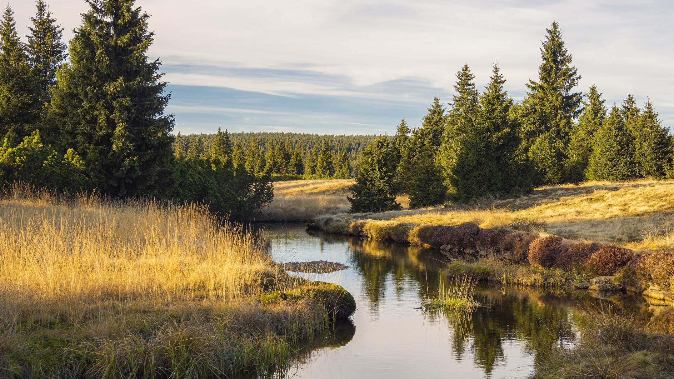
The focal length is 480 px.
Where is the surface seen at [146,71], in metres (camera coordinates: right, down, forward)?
(-9.53, -5.89, 24.04)

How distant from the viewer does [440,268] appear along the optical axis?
18.6 m

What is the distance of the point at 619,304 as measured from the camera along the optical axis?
1247 centimetres

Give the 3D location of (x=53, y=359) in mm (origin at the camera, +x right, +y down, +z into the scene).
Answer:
(-3924, 2351, 6635)

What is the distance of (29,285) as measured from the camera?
8.18 m

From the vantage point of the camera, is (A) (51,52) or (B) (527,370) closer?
(B) (527,370)

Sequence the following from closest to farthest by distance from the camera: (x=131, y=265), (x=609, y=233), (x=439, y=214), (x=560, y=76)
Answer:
(x=131, y=265)
(x=609, y=233)
(x=439, y=214)
(x=560, y=76)

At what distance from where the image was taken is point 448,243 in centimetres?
2359

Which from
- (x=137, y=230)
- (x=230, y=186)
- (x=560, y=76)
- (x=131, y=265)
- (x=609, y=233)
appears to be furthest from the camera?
(x=560, y=76)

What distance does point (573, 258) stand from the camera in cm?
1563

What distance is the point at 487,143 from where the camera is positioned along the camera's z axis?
31.6m

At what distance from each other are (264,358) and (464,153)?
89.2 feet

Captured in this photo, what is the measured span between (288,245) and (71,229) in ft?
46.4

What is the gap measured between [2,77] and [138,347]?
20.6 m

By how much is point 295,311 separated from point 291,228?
26412mm

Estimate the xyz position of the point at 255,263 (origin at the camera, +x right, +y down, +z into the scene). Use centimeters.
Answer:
(-203, 184, 1189)

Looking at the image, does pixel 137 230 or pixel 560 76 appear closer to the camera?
pixel 137 230

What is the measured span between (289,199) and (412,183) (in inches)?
466

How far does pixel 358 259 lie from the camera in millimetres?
21298

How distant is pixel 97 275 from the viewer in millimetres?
9049

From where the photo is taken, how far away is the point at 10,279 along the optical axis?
830 cm

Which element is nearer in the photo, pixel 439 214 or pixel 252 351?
pixel 252 351

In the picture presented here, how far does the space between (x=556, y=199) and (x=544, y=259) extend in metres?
15.0
